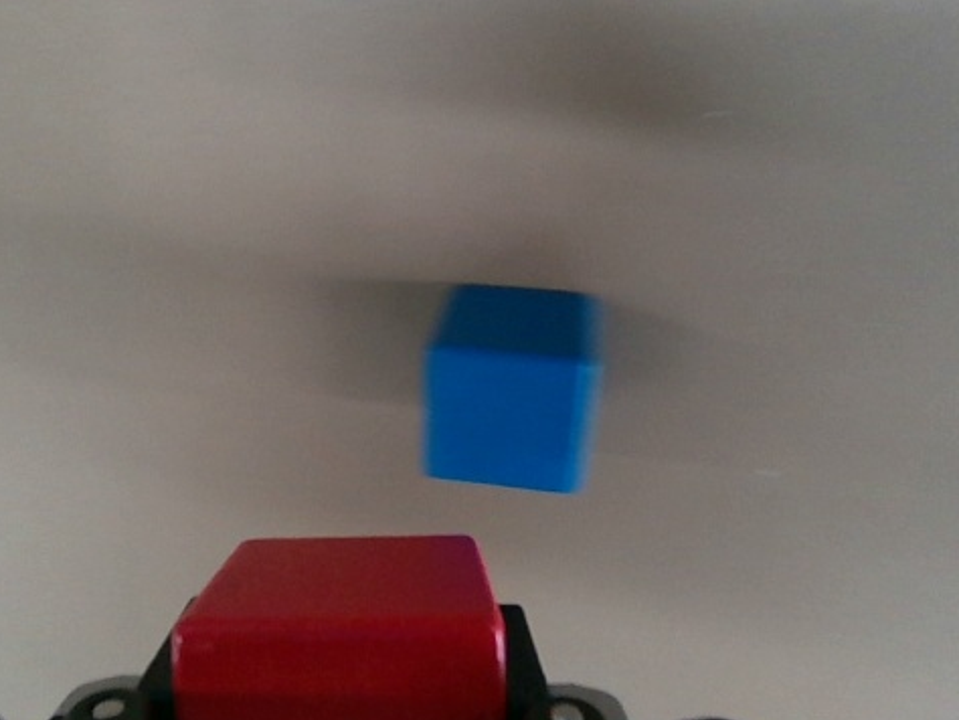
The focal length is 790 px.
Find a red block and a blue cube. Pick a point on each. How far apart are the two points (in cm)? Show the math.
Red block: at (338, 662), depth ≈ 11.4 cm
Blue cube: at (514, 358), depth ≈ 23.1 cm
Offset across the image ≈ 6.0 cm
Depth offset = 23.1 − 11.4 = 11.7 cm
Distance = √(offset across the image² + depth offset²) = √(6.0² + 11.7²) = 13.1 cm
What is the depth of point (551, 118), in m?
0.24
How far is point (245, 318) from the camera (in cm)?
29.9
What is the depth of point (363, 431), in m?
0.31
